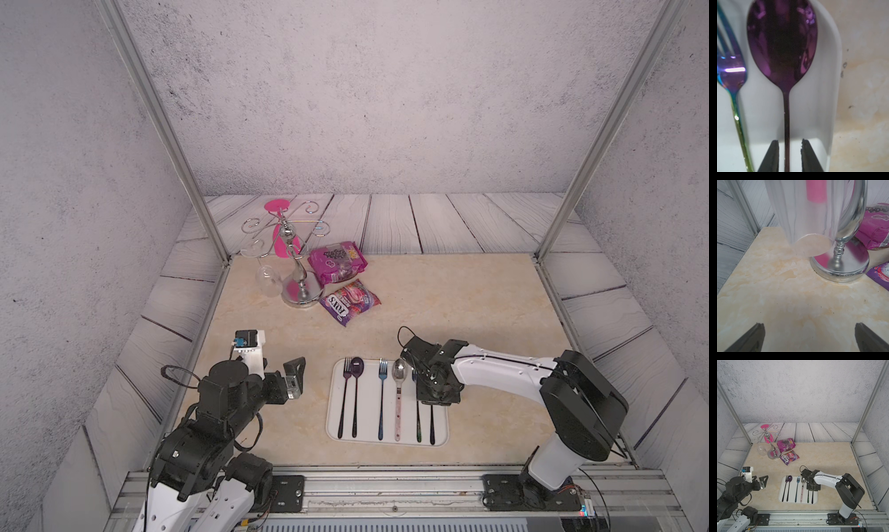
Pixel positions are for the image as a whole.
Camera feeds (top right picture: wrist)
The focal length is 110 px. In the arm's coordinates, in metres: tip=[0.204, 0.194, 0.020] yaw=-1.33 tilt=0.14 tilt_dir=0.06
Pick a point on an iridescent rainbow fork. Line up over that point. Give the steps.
Iridescent rainbow fork: pixel (728, 69)
Spot straight below the gripper: (797, 135)
Gap right in the picture ≈ -0.048 m
Gap up in the picture ≈ 0.058 m
Picture right, in the arm's axes = (cos(yaw), sin(yaw)) = (cos(-1.33), sin(-1.33)) = (0.238, -0.971)
Picture up, in the arm's axes = (-sin(yaw), cos(yaw)) = (0.971, 0.238)
Move = gap right × picture right + gap up × picture up = -0.048 × (0.238, -0.971) + 0.058 × (0.971, 0.238) = (0.045, 0.060) m
New position = tip + move = (0.204, 0.194) + (0.045, 0.060) = (0.249, 0.254) m
Length of the move = √(0.045² + 0.060²) = 0.075 m
Lined up before the move (within 0.02 m)? 0.075 ≥ 0.02, so no
